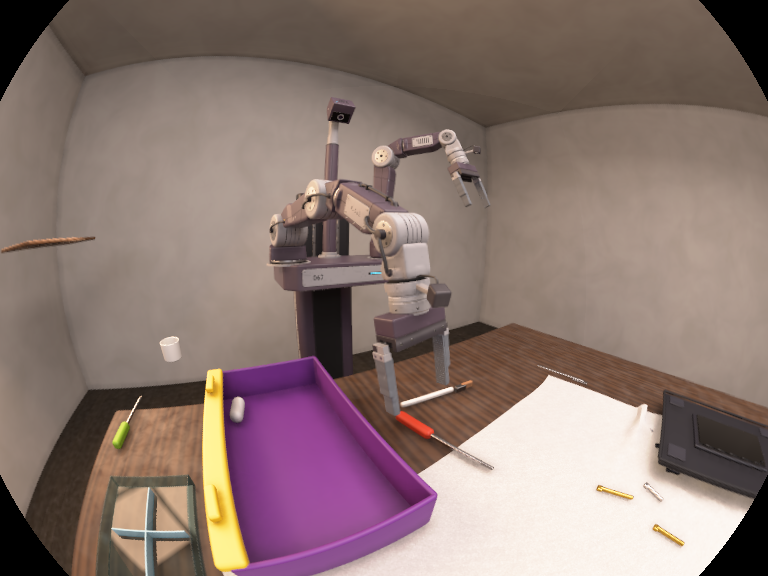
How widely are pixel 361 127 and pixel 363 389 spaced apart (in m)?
2.111

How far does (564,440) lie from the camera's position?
1.166 feet

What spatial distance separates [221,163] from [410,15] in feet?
5.394

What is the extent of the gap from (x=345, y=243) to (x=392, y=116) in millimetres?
1745

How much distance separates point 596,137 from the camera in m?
1.604

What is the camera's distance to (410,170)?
226.5 centimetres

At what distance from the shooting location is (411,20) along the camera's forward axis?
3.377 feet

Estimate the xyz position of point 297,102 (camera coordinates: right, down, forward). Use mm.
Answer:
(-684, -1468, 1587)

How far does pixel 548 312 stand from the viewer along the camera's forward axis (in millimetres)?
2399

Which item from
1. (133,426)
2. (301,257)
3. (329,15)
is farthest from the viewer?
(329,15)

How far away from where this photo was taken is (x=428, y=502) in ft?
0.701

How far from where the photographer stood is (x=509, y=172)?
2597mm

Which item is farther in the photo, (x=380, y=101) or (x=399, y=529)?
(x=380, y=101)

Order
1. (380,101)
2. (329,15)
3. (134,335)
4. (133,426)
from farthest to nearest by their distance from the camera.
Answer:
(380,101) → (134,335) → (329,15) → (133,426)

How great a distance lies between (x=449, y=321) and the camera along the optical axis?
2935 mm

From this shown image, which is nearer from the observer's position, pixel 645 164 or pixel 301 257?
pixel 301 257

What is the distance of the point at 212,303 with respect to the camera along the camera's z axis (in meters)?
1.581

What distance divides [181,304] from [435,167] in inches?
102.13

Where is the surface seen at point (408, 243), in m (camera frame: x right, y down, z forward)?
(0.034, -0.063, 0.357)

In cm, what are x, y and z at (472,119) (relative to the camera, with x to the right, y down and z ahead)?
(108.5, -206.6, 255.6)

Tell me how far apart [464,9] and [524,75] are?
927 mm

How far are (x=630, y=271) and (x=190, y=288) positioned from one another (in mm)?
3634
